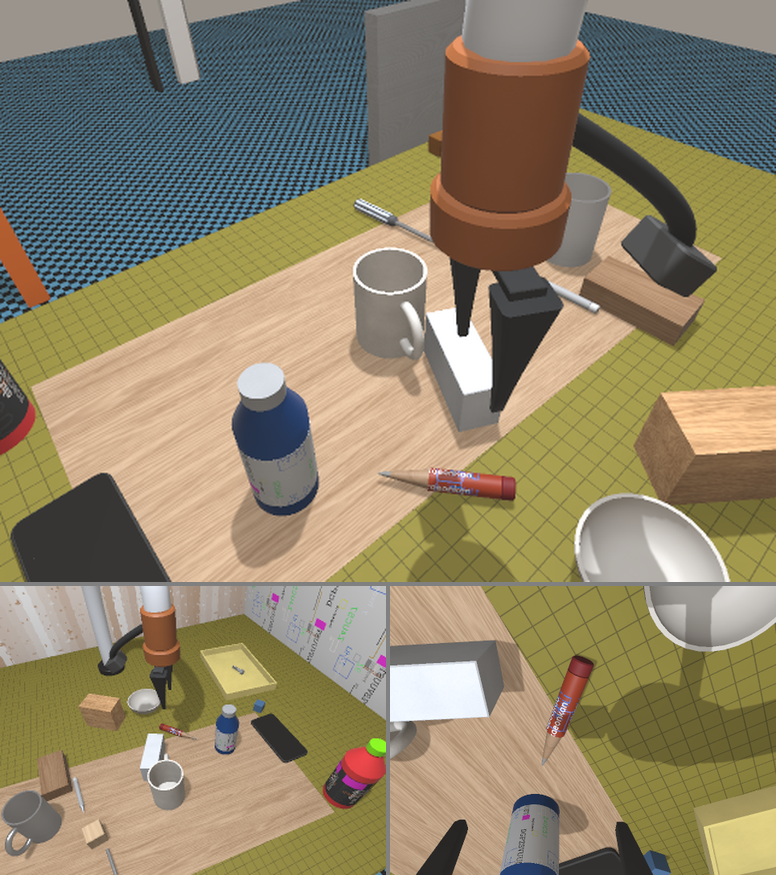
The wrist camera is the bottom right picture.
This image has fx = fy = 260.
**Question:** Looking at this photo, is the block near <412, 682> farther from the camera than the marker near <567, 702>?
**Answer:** no

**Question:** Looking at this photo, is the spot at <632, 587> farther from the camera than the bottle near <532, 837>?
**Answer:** no

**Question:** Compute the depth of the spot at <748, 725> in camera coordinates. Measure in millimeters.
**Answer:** 250 mm

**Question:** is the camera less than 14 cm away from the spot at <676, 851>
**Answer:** no

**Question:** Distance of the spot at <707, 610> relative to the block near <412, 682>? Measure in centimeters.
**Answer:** 20.0 cm

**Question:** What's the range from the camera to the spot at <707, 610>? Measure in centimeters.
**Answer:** 18.9 cm

